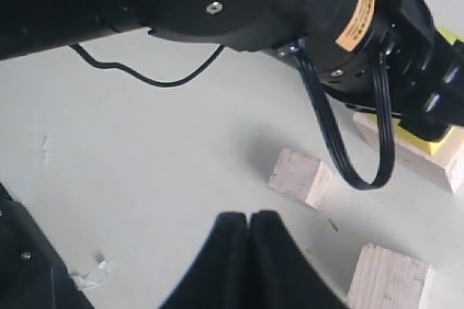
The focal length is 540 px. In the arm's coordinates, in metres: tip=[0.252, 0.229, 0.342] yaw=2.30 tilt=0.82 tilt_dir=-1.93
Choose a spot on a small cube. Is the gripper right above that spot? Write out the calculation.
Small cube: at (391, 286)
Going straight down, the gripper lands at: (432, 289)
Gap right in the image ≈ -0.026 m
Gap up in the image ≈ 0.001 m
Image right, in the arm's axes = (cos(yaw), sin(yaw)) = (cos(2.30), sin(2.30)) = (-0.666, 0.746)
Image up, in the arm's axes = (-sin(yaw), cos(yaw)) = (-0.746, -0.666)
Move = gap right · image right + gap up · image up = -0.026 · (-0.666, 0.746) + 0.001 · (-0.746, -0.666) = (0.017, -0.020) m
Target = tip + move = (0.252, 0.229) + (0.017, -0.020) = (0.269, 0.209) m
Length of the move = √(0.017² + (-0.020)²) = 0.026 m
Lined up (within 0.02 m)? 0.026 ≥ 0.02, so no
